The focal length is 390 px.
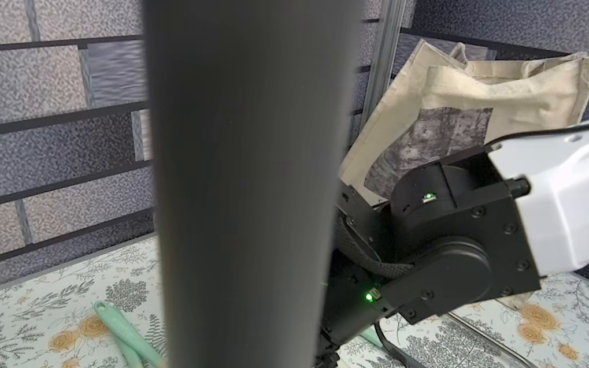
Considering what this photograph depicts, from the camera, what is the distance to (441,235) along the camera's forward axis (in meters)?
0.226

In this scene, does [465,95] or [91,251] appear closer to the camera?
[465,95]

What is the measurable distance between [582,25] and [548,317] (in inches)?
15.92

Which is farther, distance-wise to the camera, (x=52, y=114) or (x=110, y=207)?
(x=110, y=207)

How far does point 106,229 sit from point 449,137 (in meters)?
0.528

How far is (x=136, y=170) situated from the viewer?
60.4 centimetres

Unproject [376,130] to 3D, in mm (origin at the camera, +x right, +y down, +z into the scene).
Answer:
(130, -84, 686)

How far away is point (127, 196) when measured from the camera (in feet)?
1.994

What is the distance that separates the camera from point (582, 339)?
0.563 m

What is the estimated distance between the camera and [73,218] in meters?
0.553

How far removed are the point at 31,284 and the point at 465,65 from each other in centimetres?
69.4

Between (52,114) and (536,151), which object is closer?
(536,151)

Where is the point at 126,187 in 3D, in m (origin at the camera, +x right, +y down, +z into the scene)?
(-0.276, 0.005, 0.602)

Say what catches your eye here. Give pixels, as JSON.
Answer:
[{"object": "utensil rack", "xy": [254, 146]}]

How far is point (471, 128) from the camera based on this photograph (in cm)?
55.3

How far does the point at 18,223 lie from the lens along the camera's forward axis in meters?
0.497

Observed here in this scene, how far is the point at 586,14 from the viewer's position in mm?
660

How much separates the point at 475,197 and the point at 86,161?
0.513 metres
